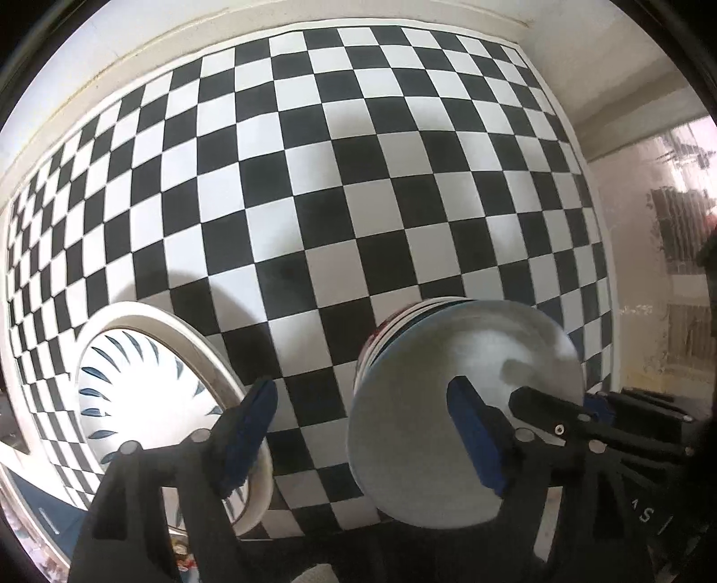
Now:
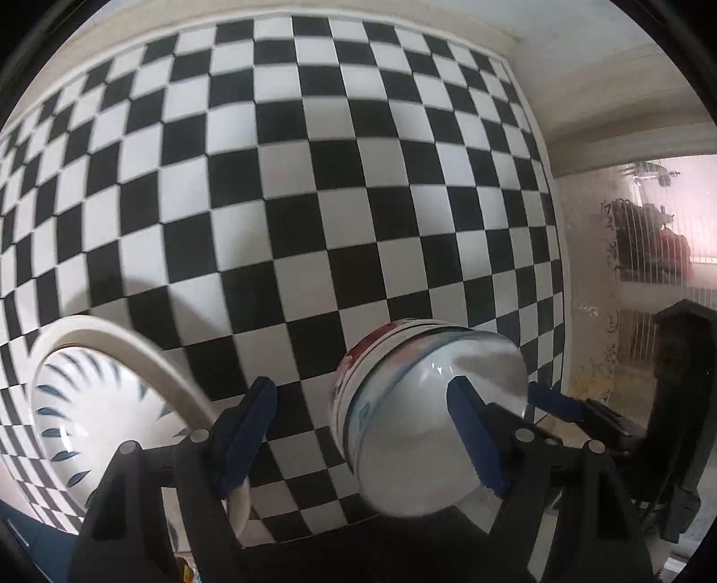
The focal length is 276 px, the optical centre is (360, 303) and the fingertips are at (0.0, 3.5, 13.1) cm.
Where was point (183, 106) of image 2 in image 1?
[214, 121]
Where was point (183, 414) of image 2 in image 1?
[216, 392]
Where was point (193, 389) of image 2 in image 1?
[227, 371]
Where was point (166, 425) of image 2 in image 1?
[199, 404]
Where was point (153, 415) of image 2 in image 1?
[189, 391]
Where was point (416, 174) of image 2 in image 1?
[440, 162]
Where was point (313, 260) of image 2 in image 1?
[343, 249]
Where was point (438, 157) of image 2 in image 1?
[459, 144]
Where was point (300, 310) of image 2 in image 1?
[331, 297]
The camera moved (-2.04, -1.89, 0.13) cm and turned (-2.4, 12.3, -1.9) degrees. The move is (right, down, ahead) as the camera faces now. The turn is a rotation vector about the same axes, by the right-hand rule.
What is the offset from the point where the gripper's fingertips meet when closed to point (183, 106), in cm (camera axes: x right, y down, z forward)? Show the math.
Same point in image 1: (214, 121)
Lens distortion: too large to triangulate
Estimated depth ≈ 13.9 cm
Right of the camera ≈ -13.8 cm
Down from the camera ≈ -15.3 cm
Offset = (right, down, depth) − fingertips = (-13.8, -15.3, 13.9) − (0.0, 3.5, 13.1) = (-13.8, -18.8, 0.8) cm
Would closing now pinch that exact spot? no
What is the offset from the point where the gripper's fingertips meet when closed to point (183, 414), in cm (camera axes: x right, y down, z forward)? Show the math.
Same point in image 1: (216, 392)
Lens distortion: too large to triangulate
Estimated depth ≈ 12.0 cm
Right of the camera ≈ -9.8 cm
Down from the camera ≈ 6.1 cm
Offset = (right, down, depth) − fingertips = (-9.8, 6.1, 12.0) − (0.0, 3.5, 13.1) = (-9.8, 2.6, -1.1) cm
Would closing now pinch that exact spot? no
